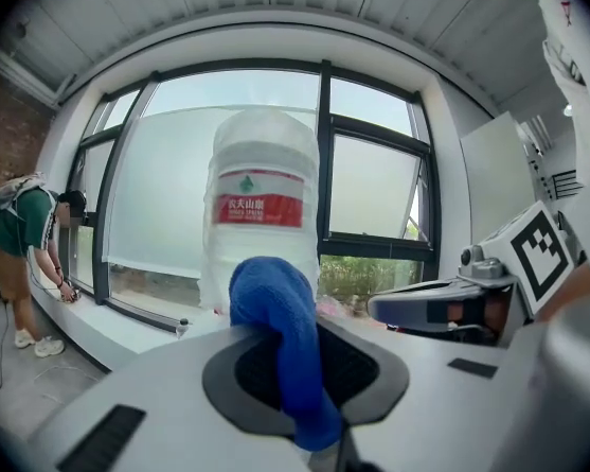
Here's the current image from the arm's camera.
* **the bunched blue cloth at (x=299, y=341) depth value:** 7.9cm.
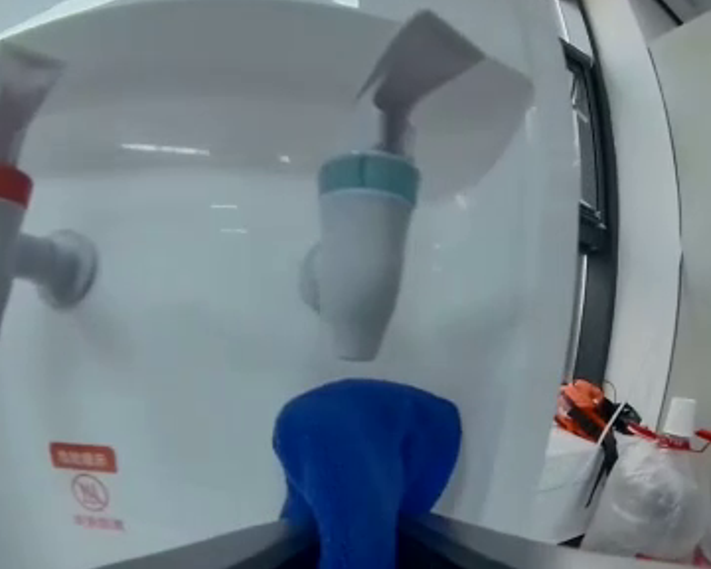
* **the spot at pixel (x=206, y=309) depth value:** 10.9cm.
